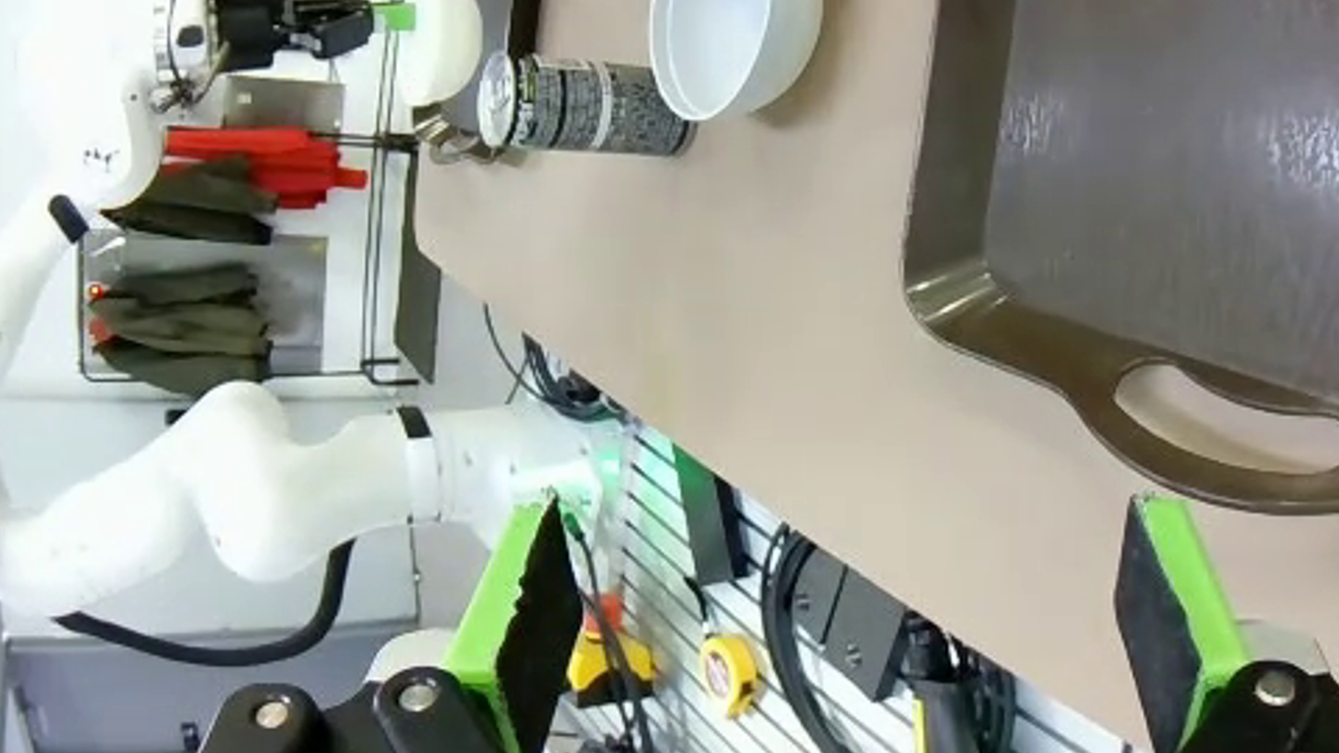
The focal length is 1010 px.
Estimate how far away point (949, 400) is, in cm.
41.2
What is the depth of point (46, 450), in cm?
322.4
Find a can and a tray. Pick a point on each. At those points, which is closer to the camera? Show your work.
Can: pixel (534, 101), depth ≈ 51.5 cm
Tray: pixel (1315, 115), depth ≈ 28.2 cm
Depths: 28.2 < 51.5
Closer: tray
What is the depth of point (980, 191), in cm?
39.1
